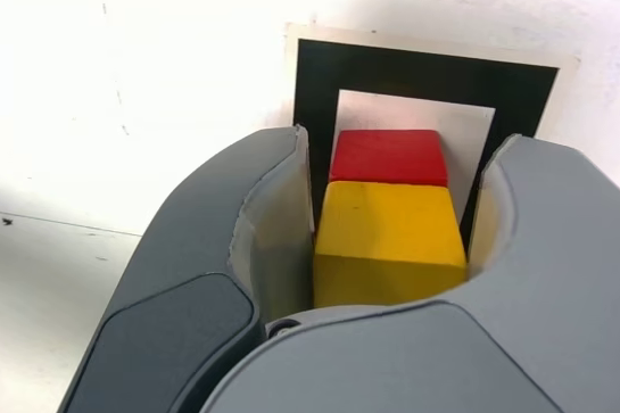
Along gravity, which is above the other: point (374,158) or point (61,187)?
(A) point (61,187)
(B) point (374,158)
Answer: (B)
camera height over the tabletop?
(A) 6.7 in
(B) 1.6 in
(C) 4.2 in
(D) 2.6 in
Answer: (A)
